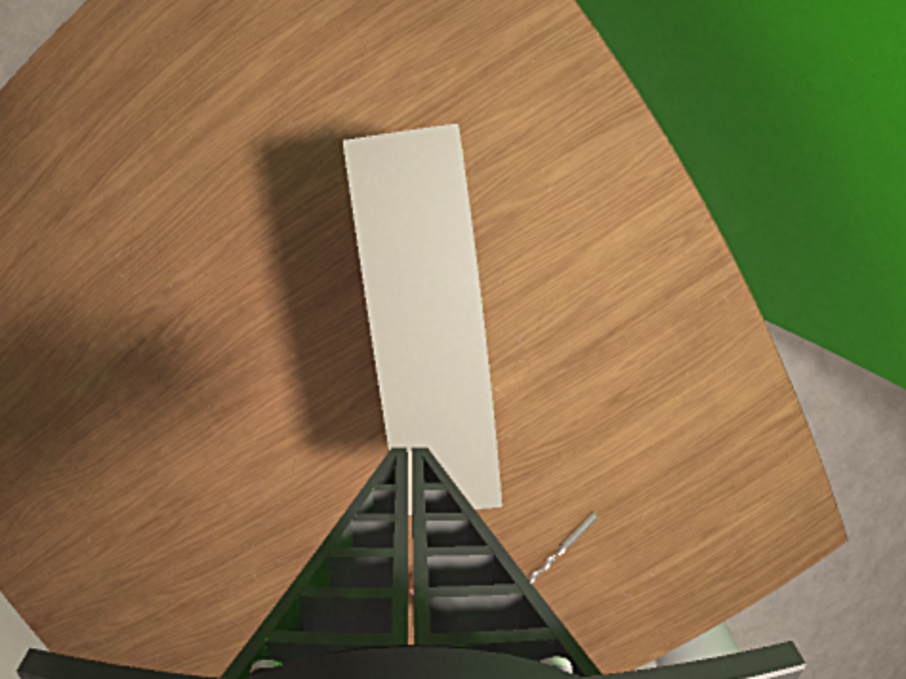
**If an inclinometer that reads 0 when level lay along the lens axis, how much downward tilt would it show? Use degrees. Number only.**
77

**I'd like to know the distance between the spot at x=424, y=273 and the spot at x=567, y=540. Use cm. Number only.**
31

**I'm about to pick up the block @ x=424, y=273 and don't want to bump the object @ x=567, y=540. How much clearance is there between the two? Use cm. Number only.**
13

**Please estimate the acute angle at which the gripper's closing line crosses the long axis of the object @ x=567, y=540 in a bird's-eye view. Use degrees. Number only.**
52

